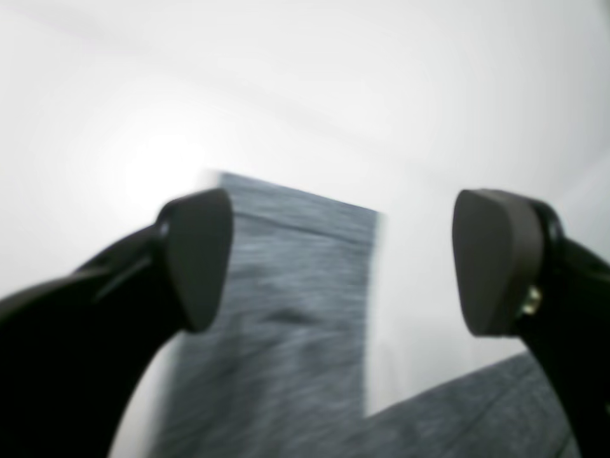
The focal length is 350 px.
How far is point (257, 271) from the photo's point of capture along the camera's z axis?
0.622 feet

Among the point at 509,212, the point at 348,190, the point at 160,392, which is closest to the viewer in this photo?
the point at 509,212

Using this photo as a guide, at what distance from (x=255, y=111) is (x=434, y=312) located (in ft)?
0.541

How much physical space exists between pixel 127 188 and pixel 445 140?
205mm

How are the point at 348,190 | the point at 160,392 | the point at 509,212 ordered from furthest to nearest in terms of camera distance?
1. the point at 348,190
2. the point at 160,392
3. the point at 509,212

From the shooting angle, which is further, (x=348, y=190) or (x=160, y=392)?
(x=348, y=190)

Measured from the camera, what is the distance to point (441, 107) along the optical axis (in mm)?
250

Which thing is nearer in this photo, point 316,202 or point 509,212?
point 509,212

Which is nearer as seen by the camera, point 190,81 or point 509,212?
point 509,212

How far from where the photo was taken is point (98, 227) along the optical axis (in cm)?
17.7

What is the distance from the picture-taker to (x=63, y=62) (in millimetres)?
193

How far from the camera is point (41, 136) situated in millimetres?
182

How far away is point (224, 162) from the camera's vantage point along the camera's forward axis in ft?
0.656

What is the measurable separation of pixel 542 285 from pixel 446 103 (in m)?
0.221

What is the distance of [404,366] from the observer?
0.644 feet

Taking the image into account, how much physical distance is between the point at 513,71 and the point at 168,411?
0.346m

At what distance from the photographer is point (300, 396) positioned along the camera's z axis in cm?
17.8

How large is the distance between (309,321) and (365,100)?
0.150 m

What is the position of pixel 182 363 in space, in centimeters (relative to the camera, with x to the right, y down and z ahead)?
(-5.7, 6.4, 17.2)

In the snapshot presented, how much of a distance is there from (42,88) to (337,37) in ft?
0.571

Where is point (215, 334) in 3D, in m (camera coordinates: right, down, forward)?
(-0.044, 0.053, 0.178)

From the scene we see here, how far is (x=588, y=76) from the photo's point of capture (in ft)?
1.013

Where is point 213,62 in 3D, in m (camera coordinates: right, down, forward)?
(-0.053, -0.099, 0.213)
